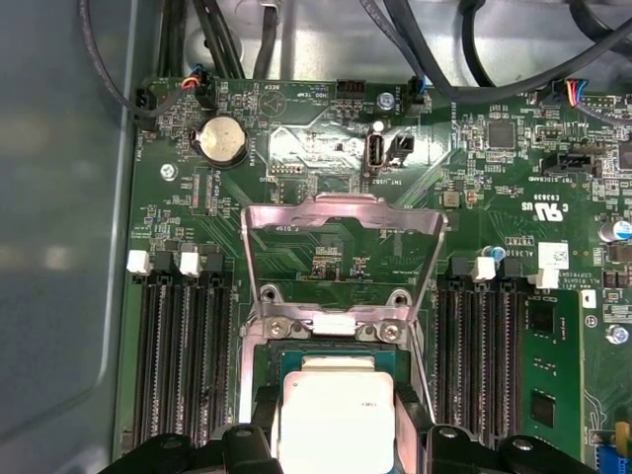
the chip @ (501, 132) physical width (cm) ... 1.2
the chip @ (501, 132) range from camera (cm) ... 17.2
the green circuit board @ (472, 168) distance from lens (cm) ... 17.2
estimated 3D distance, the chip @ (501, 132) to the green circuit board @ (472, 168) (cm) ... 2.1
